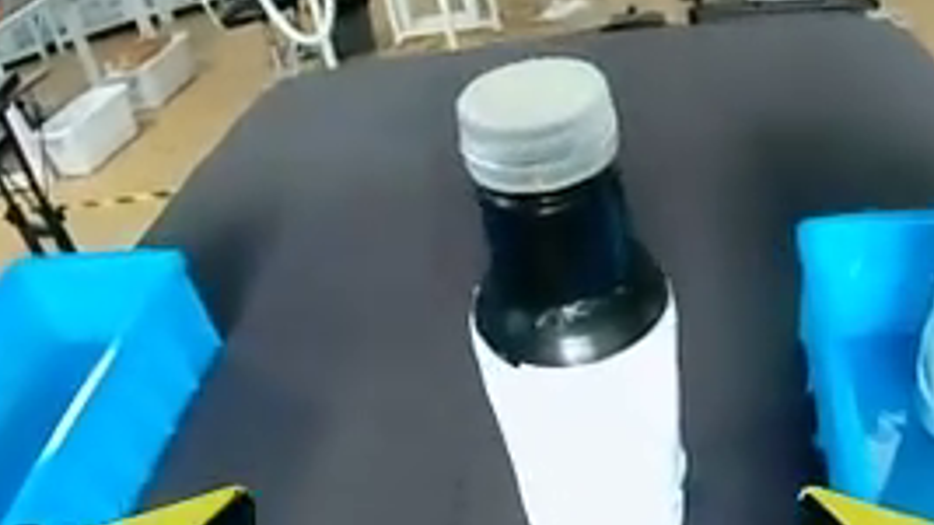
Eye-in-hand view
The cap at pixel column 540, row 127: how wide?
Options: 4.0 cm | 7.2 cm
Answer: 4.0 cm
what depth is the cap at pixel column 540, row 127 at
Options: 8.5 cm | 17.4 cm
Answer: 17.4 cm
